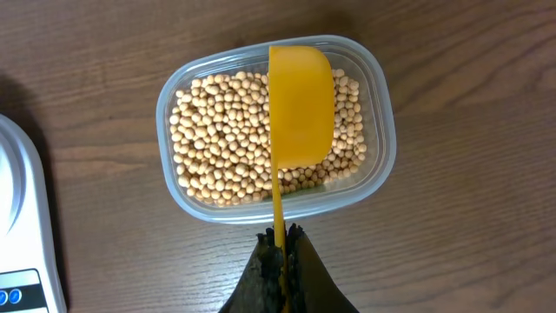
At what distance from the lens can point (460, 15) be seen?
0.258 metres

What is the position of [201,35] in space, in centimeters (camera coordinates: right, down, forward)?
(-7.2, -11.6, 27.3)

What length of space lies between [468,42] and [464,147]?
0.097 meters

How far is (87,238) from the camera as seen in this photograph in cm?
27.7

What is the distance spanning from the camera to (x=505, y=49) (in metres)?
0.255

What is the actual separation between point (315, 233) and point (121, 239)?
189 millimetres

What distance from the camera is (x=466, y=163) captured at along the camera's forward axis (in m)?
0.252

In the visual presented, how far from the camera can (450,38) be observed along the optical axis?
25.8cm

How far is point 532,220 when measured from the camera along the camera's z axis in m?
0.246

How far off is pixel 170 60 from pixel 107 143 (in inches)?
4.05

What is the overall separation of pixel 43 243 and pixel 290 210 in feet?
0.785

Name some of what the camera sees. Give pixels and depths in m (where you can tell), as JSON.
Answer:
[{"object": "yellow scoop", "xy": [301, 106]}, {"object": "tub", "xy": [376, 165], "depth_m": 0.191}, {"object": "tan beans", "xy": [224, 138], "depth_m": 0.206}]

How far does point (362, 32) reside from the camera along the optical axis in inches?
10.35

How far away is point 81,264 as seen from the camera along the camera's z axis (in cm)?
27.7

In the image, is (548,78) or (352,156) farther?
(548,78)

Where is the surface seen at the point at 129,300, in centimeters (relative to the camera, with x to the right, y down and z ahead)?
(-14.2, 14.2, 27.3)

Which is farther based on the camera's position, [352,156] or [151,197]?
[151,197]

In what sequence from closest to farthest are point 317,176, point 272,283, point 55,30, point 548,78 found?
point 272,283 → point 317,176 → point 548,78 → point 55,30
